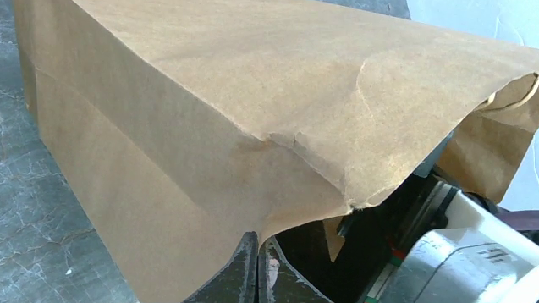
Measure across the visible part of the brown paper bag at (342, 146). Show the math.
Physical span ≈ 32.4 cm
Edge pixels: (47, 146), (526, 146)
Apparent span = 526 - 47 = 479 px
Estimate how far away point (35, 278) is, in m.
0.296
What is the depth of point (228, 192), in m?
0.150
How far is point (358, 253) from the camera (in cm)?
18.7
